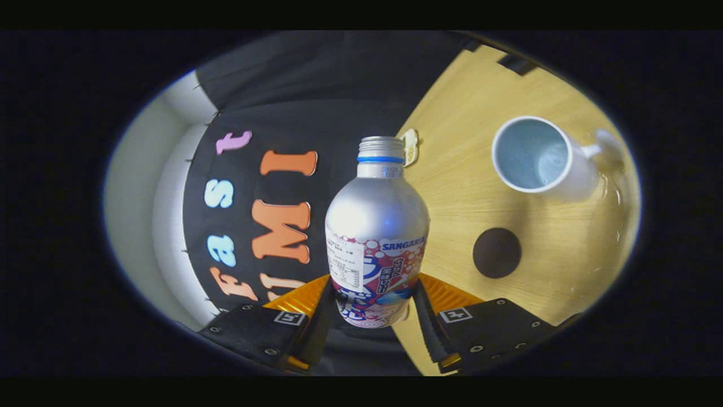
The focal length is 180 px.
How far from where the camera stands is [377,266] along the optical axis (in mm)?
97

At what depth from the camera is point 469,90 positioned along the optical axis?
182 millimetres

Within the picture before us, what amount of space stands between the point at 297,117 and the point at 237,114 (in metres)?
0.381

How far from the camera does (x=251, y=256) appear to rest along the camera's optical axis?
71.6 cm

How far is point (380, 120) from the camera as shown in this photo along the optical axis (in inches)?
29.88

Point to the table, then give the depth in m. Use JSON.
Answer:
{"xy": [463, 186], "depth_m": 0.244}

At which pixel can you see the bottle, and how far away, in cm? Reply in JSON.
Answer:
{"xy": [377, 226], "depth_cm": 9.1}

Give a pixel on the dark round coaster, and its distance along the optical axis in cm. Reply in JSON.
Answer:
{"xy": [496, 252], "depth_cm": 17.1}

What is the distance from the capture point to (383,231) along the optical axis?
0.091 meters

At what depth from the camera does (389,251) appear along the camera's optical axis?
94mm

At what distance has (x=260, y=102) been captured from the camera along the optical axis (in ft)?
2.213

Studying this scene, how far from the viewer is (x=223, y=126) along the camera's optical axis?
0.667 meters

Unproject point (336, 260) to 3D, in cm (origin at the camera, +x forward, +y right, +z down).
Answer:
(10.7, -1.8, 3.4)

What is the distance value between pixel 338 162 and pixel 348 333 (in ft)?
3.228

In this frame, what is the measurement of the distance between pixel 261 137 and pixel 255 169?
0.600ft

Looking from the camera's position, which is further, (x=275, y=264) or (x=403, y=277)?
(x=275, y=264)

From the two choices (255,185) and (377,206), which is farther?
(255,185)

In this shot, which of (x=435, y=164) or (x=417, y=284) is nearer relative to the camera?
(x=417, y=284)

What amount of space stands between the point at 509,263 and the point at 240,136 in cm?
106.6

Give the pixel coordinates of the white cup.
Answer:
(536, 155)

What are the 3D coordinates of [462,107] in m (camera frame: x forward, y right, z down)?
(0.214, 0.150, -0.184)
